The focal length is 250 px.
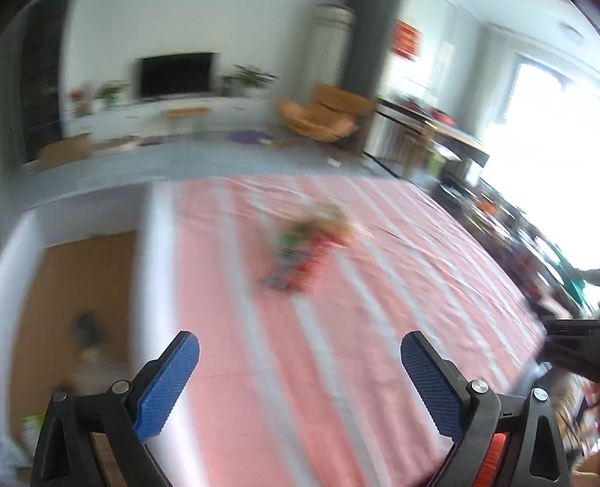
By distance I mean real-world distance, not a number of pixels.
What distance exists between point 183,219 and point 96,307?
0.255m

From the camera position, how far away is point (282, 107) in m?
2.007

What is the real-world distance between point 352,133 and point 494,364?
272.7 centimetres

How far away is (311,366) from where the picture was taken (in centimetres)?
29.3

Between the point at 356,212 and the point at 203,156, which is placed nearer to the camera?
the point at 356,212

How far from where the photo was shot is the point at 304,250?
434 millimetres

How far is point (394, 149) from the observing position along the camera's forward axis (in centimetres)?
221.8

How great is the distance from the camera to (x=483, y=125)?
7.819ft

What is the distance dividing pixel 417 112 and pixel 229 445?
8.174 feet

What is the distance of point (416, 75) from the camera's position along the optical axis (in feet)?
7.123

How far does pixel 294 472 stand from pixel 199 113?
275.1cm

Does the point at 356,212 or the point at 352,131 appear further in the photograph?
the point at 352,131

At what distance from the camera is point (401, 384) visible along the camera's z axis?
0.943ft

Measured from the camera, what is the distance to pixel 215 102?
7.579ft

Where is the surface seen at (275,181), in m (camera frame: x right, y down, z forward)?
(-0.066, -0.166, 0.658)

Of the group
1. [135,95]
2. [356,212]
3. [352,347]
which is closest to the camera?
[352,347]

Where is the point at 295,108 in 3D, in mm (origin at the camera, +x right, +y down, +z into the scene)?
(-39, -1258, 2096)

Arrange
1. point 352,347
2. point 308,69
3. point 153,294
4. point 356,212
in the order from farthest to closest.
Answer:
point 308,69, point 356,212, point 352,347, point 153,294

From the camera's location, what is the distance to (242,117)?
2538 mm

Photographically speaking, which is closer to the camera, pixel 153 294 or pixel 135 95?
pixel 153 294

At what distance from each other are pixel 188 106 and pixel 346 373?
2.817 m

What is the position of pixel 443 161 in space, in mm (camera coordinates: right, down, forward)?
(1258, -744, 1881)

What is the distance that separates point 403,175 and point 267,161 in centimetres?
122.4
